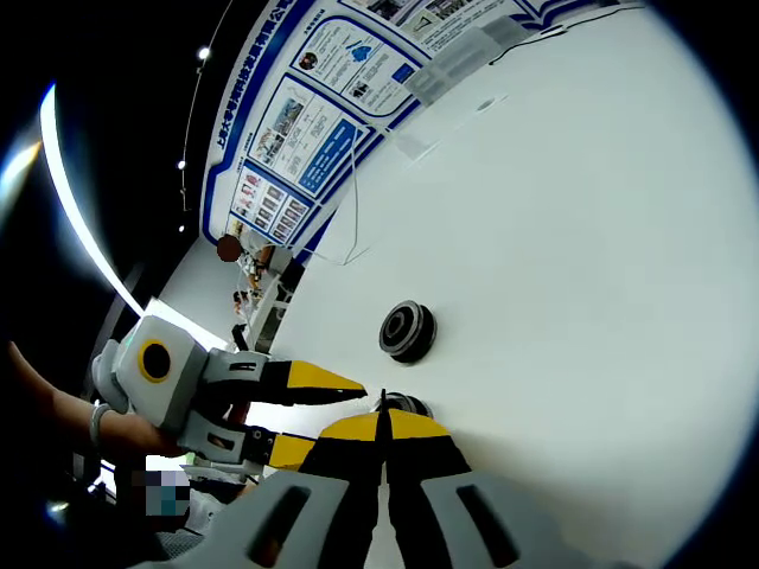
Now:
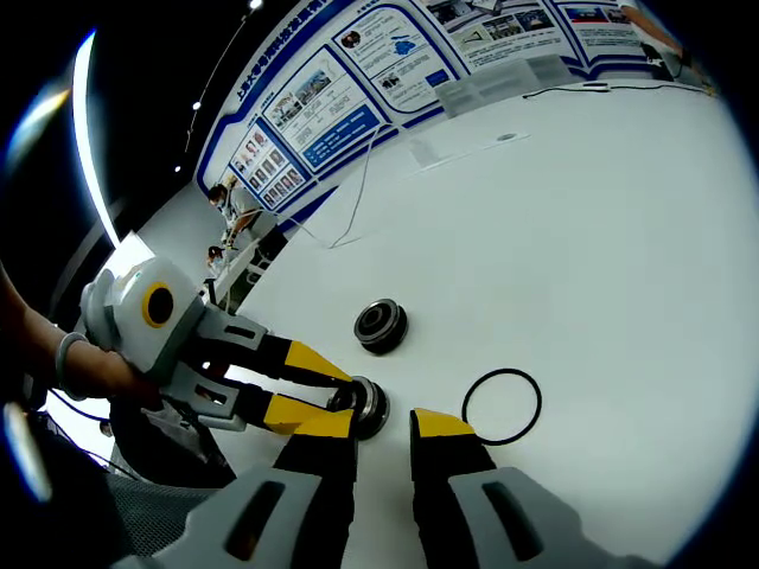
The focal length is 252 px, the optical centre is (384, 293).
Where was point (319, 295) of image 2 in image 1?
[342, 316]
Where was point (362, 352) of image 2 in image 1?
[393, 365]
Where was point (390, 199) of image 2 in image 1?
[390, 201]
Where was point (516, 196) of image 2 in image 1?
[512, 158]
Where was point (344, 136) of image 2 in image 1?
[333, 155]
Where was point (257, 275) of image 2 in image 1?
[284, 310]
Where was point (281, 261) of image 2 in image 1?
[300, 290]
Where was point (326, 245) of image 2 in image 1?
[340, 264]
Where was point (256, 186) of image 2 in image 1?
[263, 225]
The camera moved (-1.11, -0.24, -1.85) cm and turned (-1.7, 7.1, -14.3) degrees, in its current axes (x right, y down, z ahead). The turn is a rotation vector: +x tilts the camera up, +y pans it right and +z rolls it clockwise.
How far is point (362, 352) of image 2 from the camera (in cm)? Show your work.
Same point in image 1: (393, 365)
Lens distortion: small
Corrected for the turn = (393, 365) rotated by (1.7, -7.1, 14.3) degrees = (345, 354)
Shift in x = 345 − 362 = -17 px
Pixels from centre = 345 − 384 = -39 px
Depth = (focal length × move right − pixels from centre × move ahead) ÷ shift = (252 × (-1.11) − (-39) × (-1.85)) ÷ (-17) = (-279.72 − 72.15) ÷ (-17) = -351.87 ÷ (-17) = 20.7 cm
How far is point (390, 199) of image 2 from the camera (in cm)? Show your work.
Same point in image 1: (390, 201)
Lens distortion: small
Corrected for the turn = (390, 201) rotated by (1.7, -7.1, 14.3) degrees = (383, 193)
Shift in x = 383 − 390 = -7 px, too small to triangulate
Depth by eye ≈ 44.8 cm
